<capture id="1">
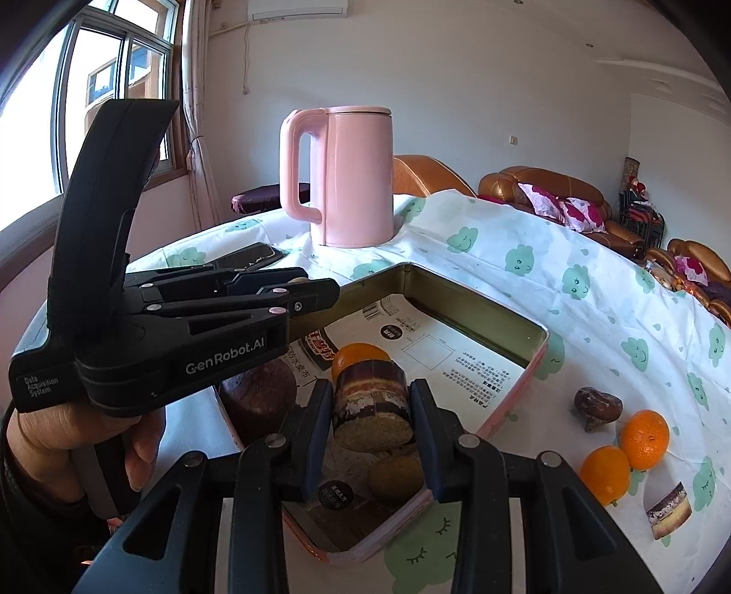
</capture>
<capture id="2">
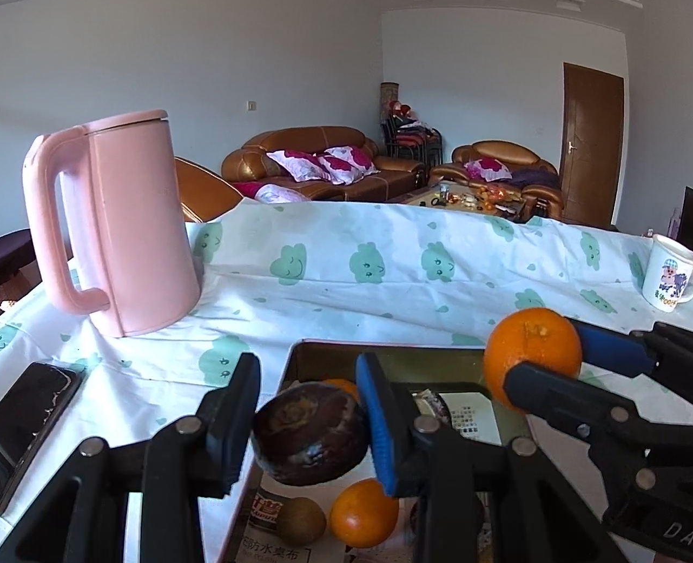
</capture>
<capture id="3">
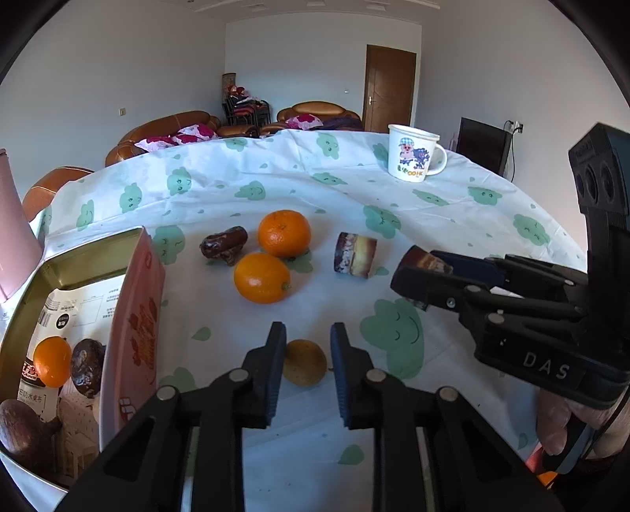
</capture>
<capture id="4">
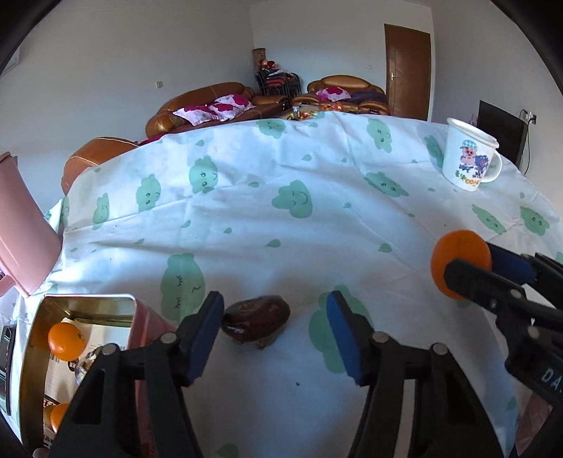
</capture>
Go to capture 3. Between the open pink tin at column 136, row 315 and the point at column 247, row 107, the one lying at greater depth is the point at column 247, row 107.
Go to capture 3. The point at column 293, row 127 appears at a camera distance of 305 centimeters.
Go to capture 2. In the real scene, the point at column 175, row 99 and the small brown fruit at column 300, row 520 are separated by 267 centimeters, point to point.
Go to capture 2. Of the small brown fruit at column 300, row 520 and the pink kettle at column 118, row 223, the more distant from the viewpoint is the pink kettle.
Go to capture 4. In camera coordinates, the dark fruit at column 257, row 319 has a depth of 12 centimeters.
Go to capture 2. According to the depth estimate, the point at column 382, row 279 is 40 centimeters from the camera.
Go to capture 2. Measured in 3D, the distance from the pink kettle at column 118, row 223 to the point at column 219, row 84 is 268 centimeters.
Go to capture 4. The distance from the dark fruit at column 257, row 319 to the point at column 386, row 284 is 10 centimeters.
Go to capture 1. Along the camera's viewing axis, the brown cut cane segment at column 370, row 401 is 10 centimeters out.
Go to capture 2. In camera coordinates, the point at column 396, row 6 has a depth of 349 centimeters.
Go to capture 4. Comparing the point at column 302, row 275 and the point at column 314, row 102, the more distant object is the point at column 314, row 102.
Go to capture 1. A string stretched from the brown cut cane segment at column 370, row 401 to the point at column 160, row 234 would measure 183 centimeters.
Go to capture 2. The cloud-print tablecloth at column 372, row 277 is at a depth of 40 centimeters.
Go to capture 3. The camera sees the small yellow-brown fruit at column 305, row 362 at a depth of 12 centimeters.
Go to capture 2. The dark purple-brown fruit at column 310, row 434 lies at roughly 9 centimeters from the camera.
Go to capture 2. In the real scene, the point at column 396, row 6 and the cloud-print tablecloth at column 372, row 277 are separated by 504 centimeters, point to point.
